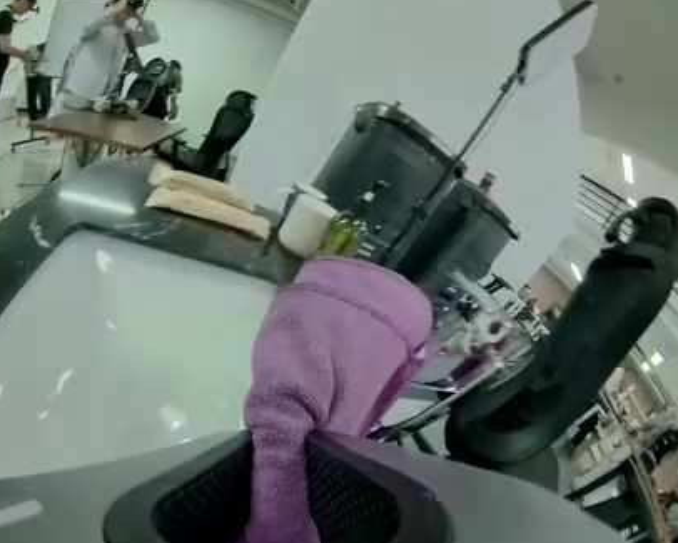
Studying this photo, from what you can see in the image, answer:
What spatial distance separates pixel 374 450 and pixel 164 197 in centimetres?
42.2

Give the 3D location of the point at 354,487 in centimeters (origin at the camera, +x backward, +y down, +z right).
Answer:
(-6.4, 6.7, 0.8)

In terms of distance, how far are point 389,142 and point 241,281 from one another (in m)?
1.037

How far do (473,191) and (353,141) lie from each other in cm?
92.3

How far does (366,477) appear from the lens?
6.1 centimetres

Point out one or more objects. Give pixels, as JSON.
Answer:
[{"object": "cloth", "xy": [331, 363]}]

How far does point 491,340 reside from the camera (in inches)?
6.73

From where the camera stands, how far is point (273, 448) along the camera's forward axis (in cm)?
8.1

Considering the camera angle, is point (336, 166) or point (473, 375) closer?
point (473, 375)

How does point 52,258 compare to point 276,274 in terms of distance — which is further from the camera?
point 276,274

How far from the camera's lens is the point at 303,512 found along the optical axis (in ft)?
0.248

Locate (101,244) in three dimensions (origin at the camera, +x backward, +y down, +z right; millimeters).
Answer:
(-220, -43, -279)

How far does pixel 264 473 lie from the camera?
0.077 metres

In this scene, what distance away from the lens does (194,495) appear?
0.048 metres

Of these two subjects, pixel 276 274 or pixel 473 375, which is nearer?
pixel 473 375

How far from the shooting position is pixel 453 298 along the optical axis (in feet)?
6.333

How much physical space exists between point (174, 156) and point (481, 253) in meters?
2.453

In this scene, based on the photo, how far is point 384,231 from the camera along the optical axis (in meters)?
1.295
